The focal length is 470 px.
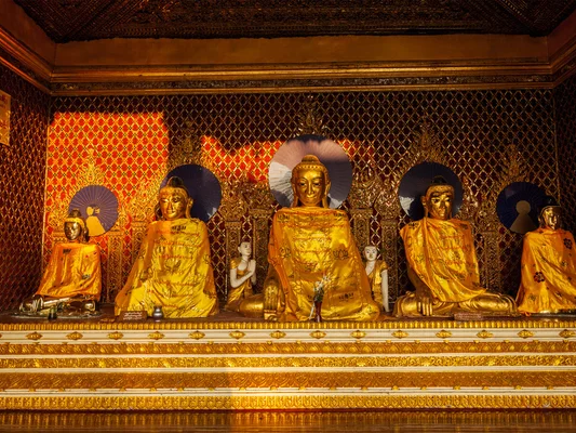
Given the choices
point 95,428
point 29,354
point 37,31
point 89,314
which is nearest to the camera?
point 95,428

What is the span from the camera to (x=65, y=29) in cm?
637

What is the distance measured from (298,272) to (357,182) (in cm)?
203

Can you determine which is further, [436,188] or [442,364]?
[436,188]

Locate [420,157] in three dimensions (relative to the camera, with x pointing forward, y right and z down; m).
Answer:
(6.44, 1.83, -0.81)

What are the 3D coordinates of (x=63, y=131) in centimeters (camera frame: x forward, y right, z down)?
(672, -315, -119)

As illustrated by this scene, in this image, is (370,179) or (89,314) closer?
(89,314)

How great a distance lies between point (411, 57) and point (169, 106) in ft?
11.2

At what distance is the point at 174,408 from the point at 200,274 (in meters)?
1.60

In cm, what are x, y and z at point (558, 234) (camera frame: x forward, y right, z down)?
(534, 310, 20)

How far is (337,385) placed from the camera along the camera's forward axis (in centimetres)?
402

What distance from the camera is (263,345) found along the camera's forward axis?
14.0ft

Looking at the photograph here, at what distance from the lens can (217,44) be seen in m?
6.57

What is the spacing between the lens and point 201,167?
6585 mm

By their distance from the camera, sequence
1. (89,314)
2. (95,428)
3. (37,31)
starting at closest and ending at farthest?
(95,428)
(89,314)
(37,31)

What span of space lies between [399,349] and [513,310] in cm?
151

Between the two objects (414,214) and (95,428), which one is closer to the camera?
(95,428)

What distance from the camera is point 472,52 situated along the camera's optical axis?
6377mm

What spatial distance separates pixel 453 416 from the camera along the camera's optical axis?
12.3 ft

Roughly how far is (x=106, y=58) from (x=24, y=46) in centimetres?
106

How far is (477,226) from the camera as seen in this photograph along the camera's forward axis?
631 cm

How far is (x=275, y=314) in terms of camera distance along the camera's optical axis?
4.73 meters

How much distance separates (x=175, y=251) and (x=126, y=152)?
2.17m
